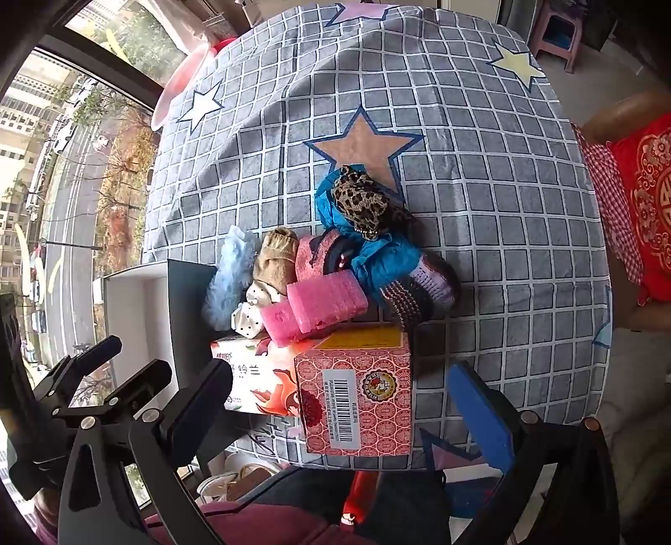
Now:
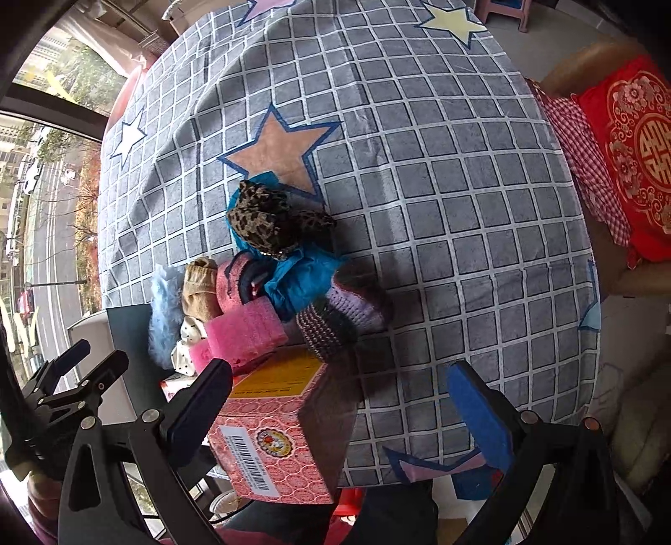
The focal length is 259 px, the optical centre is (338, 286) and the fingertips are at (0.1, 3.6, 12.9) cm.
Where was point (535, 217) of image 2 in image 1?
[568, 243]
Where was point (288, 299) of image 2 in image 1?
[370, 276]
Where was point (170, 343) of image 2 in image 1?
[230, 304]
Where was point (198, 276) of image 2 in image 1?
[280, 243]
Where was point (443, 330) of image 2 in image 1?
[489, 324]
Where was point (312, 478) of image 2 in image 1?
[402, 424]
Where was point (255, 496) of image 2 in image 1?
[328, 452]
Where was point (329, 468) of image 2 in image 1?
[410, 421]
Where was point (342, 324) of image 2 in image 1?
[425, 299]
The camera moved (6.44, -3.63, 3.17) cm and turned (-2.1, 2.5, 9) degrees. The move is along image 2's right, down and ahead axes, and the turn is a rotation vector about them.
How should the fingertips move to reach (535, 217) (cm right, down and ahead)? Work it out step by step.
Match in image 1: (568, 243)
Lens distortion: too large to triangulate
Estimated depth ≈ 21.7 cm
Right of the camera ≈ 21.7 cm
Down from the camera ≈ -7.6 cm
From the fingertips = (right, down, depth) − fingertips = (21.7, -7.6, 21.7) − (0.1, 3.6, 12.9) = (21.6, -11.2, 8.8) cm
Is that point where the fingertips would close? no
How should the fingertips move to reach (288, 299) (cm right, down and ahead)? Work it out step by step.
Match in image 1: (370, 276)
Lens distortion: small
With the camera's turn undone = (370, 276) rotated by (2.1, -2.5, -9) degrees = (356, 263)
Disparity in x = 356 − 288 = 68 px
Pixels from centre = 356 − 338 = 18 px
Depth = (focal length × move right − pixels from centre × move ahead) / disparity = (259 × 6.44 − 18 × 3.17) / 68 = (1667.96 − 57.06) / 68 = 1610.9 / 68 = 23.7 cm
Right of the camera = (x − centre x) × depth / focal length = (288 − 338) × 23.7 / 259 = -4.6 cm
Down from the camera = (y − centre y) × depth / focal length = (299 − 286) × 23.7 / 259 = 1.2 cm
From the fingertips = (right, down, depth) − fingertips = (-4.6, 1.2, 23.7) − (0.1, 3.6, 12.9) = (-4.7, -2.4, 10.8) cm
Is that point where the fingertips would close? no
